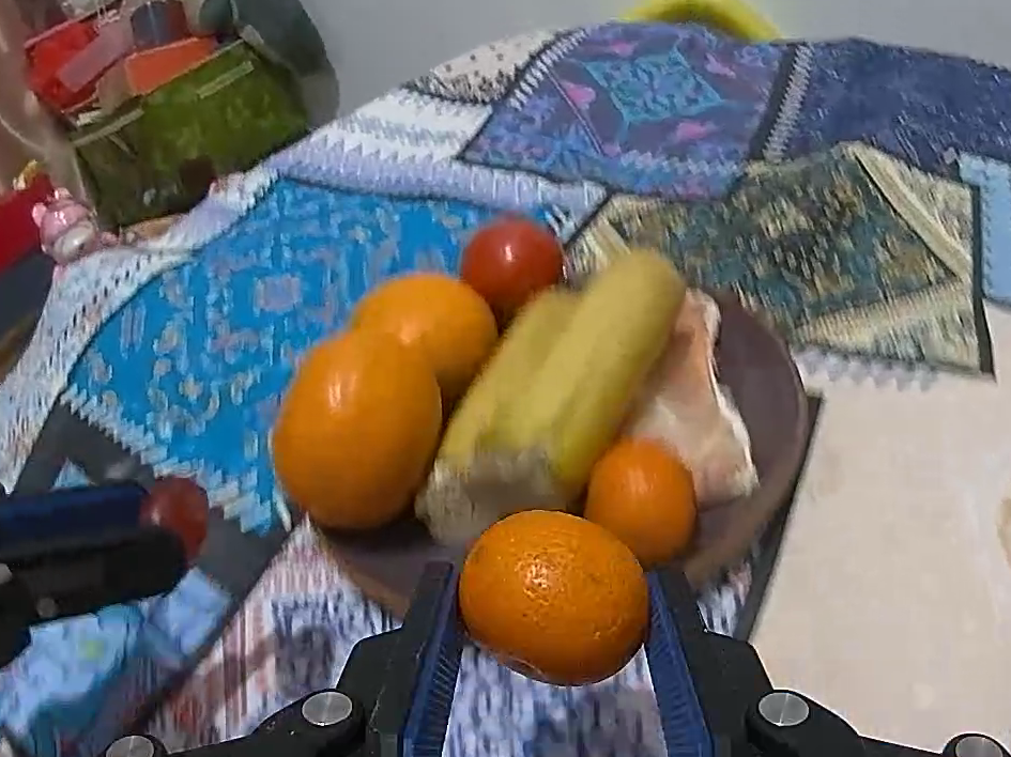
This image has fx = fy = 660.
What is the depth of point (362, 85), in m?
1.403
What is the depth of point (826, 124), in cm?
40.1
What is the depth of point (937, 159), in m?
0.345
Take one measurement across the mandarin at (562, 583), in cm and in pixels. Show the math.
Actual size ≈ 2.9 cm
Opposite edges: (519, 670), (595, 519)
Apparent size = √((595 − 519)² + (670 − 519)²) = 169 px
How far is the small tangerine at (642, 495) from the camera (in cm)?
18.9
